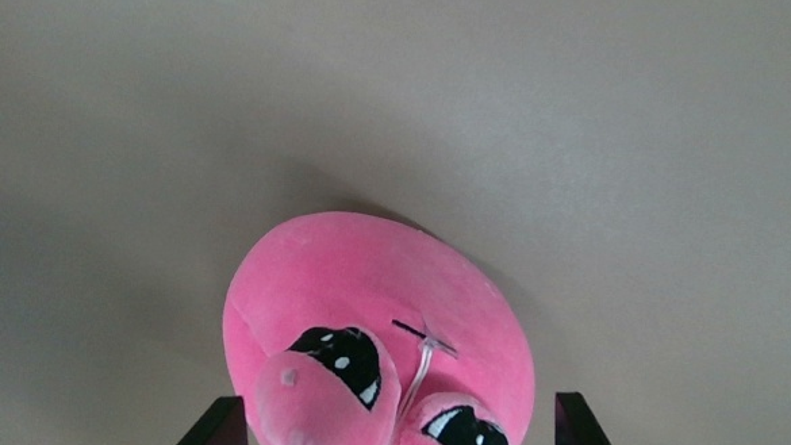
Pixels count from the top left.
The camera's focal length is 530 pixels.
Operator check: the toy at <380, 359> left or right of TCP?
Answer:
Left.
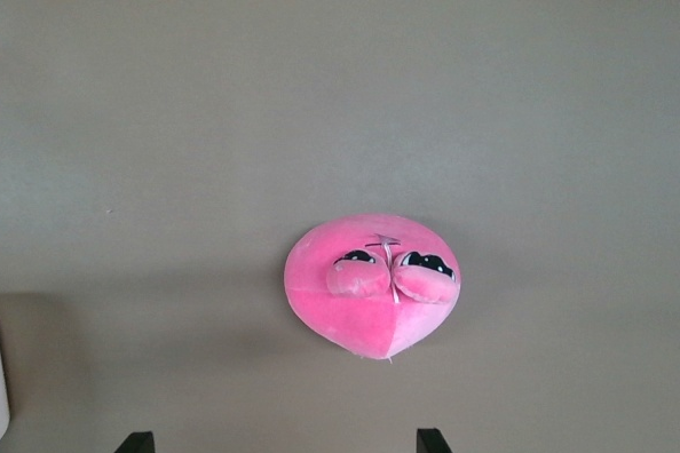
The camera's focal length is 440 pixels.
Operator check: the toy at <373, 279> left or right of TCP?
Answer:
Right.
